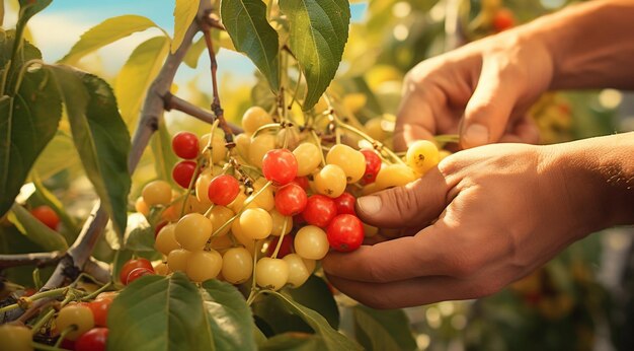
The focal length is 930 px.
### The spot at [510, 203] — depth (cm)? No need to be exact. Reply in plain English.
From the lens, the spot at [510, 203] is about 53 cm away.

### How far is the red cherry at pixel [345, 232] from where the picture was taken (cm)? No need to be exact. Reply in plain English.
The estimated depth of the red cherry at pixel [345, 232] from the camera is 51 cm.

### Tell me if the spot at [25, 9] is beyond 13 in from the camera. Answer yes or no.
yes

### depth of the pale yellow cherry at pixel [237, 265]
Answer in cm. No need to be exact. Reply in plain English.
Seen from the camera, the pale yellow cherry at pixel [237, 265] lies at a depth of 50 cm.

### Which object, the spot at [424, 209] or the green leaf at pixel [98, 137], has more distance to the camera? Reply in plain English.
Ranking the spot at [424, 209] and the green leaf at pixel [98, 137] by depth, the farther comes out as the spot at [424, 209].

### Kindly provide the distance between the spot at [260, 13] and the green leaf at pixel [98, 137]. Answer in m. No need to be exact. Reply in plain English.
The green leaf at pixel [98, 137] lies at a distance from the spot at [260, 13] of about 0.11 m.

